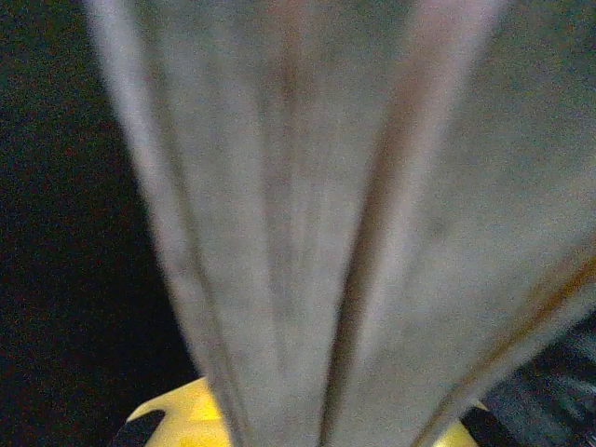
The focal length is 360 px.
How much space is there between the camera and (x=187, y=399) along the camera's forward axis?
6.8cm

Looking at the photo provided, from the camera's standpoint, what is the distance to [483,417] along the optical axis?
58 mm

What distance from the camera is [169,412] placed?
63 mm

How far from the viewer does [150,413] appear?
0.063 m
